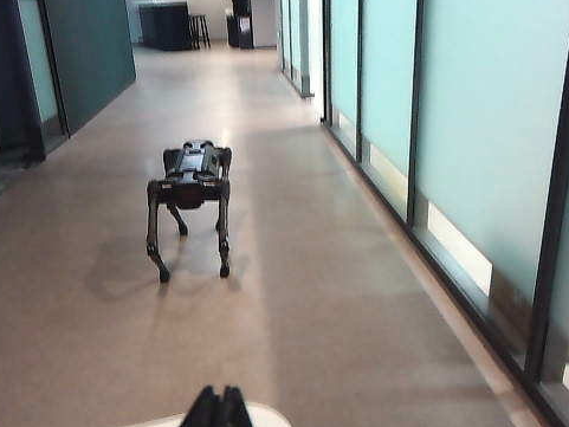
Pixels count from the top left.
Q: which one is more distant the point at <353, 366> or the point at <183, 167>
A) the point at <183, 167>
B) the point at <353, 366>
A: A) the point at <183, 167>
Q: Depth estimate for the point at <280, 379>, please.
A) 341 centimetres
B) 178 centimetres
A: B) 178 centimetres
Q: Which is the closer of the two, the dog at <191, 205> or the point at <527, 282>?
A) the dog at <191, 205>
B) the point at <527, 282>
A: B) the point at <527, 282>
